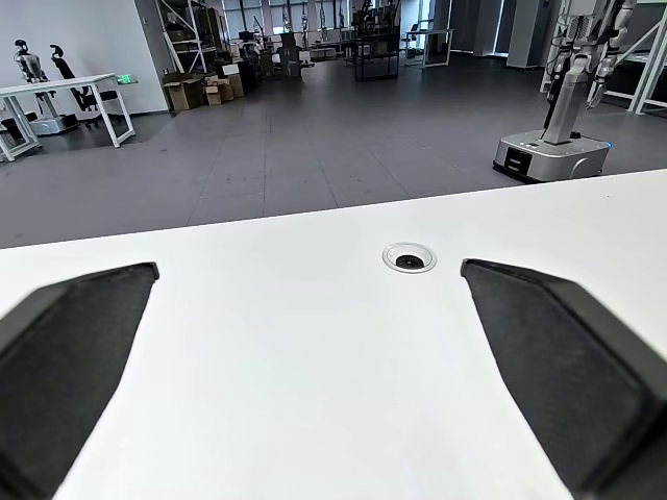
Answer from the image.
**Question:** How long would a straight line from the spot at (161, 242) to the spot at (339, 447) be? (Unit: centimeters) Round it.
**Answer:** 37 cm

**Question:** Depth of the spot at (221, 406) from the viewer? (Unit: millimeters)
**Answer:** 241 mm

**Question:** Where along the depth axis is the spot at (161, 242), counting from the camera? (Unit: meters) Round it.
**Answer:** 0.45 m

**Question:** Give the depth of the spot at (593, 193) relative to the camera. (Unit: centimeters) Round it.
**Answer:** 48 cm

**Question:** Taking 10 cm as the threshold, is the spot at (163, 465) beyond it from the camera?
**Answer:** yes

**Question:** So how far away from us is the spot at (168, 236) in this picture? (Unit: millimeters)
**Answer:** 455 mm

